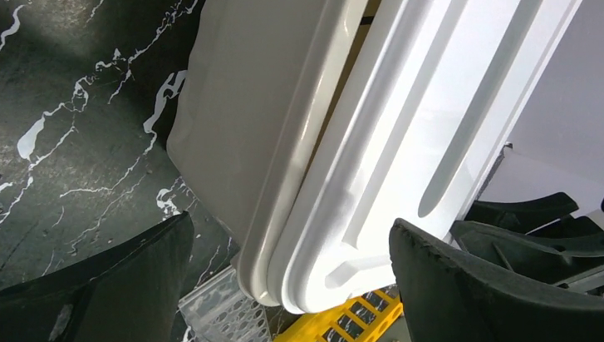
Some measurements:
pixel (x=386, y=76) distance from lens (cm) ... 14.5
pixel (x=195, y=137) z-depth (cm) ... 22.4
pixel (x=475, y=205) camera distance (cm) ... 32.3
